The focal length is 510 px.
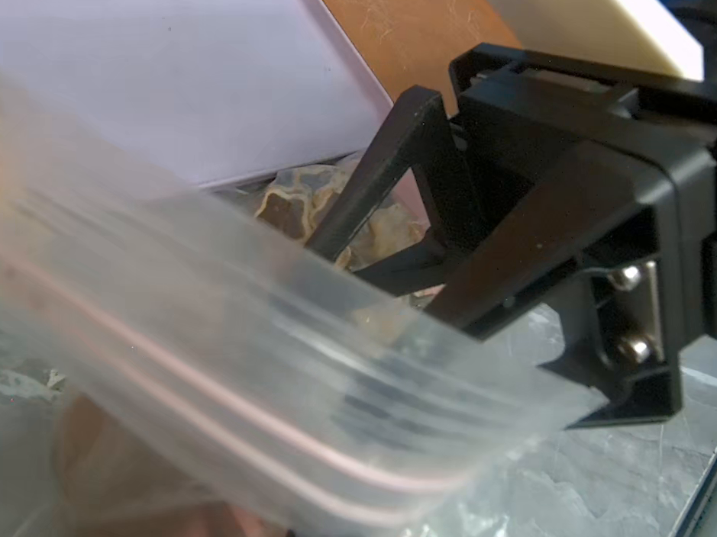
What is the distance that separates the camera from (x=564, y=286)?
110 mm

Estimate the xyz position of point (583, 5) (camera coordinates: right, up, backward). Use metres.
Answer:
(0.051, 0.056, -0.115)

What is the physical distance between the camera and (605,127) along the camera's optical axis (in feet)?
0.375

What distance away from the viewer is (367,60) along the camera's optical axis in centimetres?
35.6

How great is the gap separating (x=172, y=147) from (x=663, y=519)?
0.987ft

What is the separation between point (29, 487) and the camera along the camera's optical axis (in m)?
0.166

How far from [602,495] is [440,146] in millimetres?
199

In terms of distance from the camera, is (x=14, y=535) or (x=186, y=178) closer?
(x=14, y=535)

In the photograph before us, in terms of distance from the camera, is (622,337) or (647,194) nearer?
(647,194)

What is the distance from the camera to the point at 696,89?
112mm

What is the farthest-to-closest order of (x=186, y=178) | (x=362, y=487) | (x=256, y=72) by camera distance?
1. (x=256, y=72)
2. (x=186, y=178)
3. (x=362, y=487)

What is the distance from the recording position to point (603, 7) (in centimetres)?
11.1

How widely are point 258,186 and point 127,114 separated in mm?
73

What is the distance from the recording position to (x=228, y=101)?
10.99 inches

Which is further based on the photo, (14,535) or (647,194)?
(14,535)

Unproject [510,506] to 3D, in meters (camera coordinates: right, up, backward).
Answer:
(0.066, -0.098, -0.241)

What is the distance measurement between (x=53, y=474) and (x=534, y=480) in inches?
7.98

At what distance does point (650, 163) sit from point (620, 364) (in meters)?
0.045

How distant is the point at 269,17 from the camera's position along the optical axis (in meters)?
0.331

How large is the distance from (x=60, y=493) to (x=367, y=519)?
13.9 centimetres

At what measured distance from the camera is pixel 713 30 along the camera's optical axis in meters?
0.137

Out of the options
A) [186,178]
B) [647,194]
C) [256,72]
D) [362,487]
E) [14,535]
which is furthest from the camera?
[256,72]

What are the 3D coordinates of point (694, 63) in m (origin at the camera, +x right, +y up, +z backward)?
(0.077, 0.045, -0.119)
